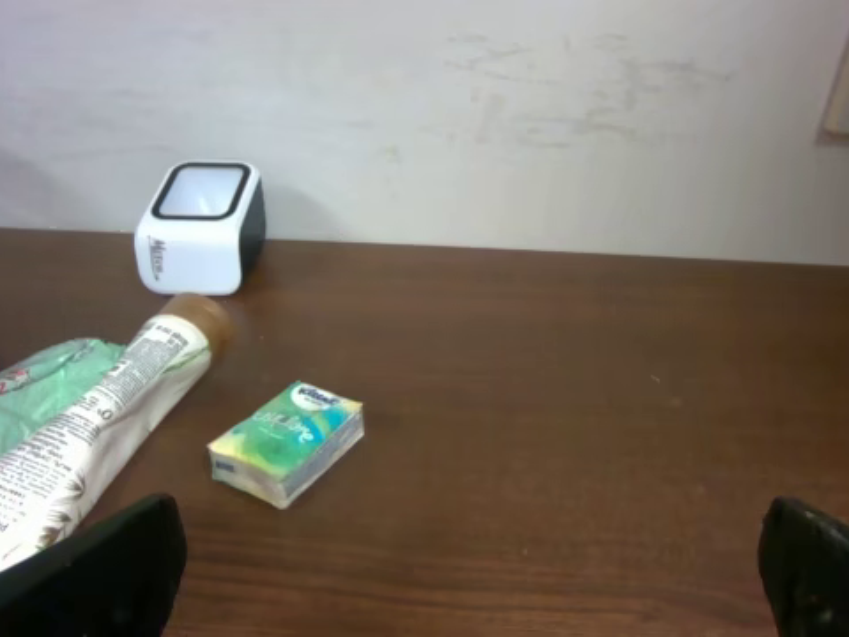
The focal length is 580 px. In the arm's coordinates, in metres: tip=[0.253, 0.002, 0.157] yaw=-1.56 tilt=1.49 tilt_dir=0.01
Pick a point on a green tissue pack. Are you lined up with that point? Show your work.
Green tissue pack: at (287, 443)
Spot straight below the gripper: below the picture
Error right in the picture ≈ -0.095 m
Error up in the picture ≈ 0.172 m
Picture right, in the arm's axes = (cos(yaw), sin(yaw)) = (cos(-1.56), sin(-1.56)) = (0.011, -1.000)
Picture up, in the arm's axes = (-sin(yaw), cos(yaw)) = (1.000, 0.011)
Move = error right × picture right + error up × picture up = -0.095 × (0.011, -1.000) + 0.172 × (1.000, 0.011) = (0.171, 0.097) m
Goal = tip + move = (0.253, 0.002) + (0.171, 0.097) = (0.424, 0.099) m
Length of the move = √(0.171² + 0.097²) = 0.197 m
Lined up (within 0.02 m)? 0.197 ≥ 0.02, so no
